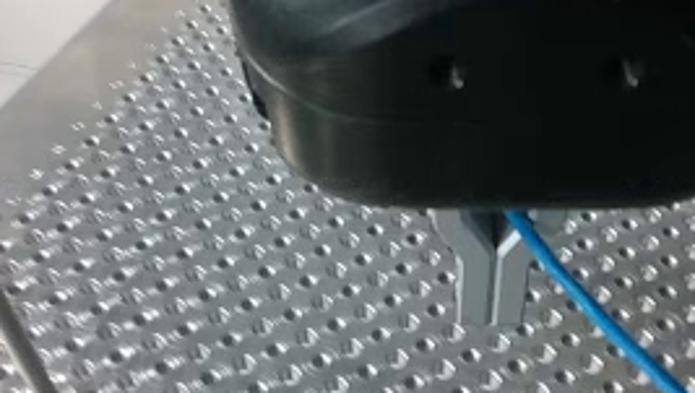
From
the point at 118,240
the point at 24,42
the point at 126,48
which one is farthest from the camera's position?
the point at 24,42

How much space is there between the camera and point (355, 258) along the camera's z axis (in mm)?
373

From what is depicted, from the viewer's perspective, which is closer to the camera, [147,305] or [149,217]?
[147,305]

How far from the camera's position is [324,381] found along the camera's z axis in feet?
1.059

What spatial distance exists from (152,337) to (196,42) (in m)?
0.226

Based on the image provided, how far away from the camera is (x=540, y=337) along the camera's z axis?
1.099 feet

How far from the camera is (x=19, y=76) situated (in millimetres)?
1658

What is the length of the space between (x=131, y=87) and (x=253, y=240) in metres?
0.147

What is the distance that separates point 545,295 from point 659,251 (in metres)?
0.066

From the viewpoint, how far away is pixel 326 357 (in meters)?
0.332

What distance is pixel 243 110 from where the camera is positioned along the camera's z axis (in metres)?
0.457

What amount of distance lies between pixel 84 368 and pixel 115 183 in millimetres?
112

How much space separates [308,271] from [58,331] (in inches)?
4.24

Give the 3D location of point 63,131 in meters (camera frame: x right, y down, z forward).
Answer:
(-0.150, -0.034, 0.447)

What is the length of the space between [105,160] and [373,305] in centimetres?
16.9

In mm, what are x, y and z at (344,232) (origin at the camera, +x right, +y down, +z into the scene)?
(-1, 18, 385)

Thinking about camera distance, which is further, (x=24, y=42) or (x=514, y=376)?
(x=24, y=42)

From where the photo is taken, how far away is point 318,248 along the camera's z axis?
1.241ft

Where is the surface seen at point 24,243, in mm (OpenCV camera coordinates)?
(-149, 23, 386)

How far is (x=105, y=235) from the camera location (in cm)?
39.1

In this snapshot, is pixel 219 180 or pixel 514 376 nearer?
pixel 514 376

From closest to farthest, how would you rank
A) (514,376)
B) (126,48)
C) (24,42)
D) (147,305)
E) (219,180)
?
1. (514,376)
2. (147,305)
3. (219,180)
4. (126,48)
5. (24,42)

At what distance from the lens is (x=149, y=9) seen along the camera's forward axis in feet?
1.768
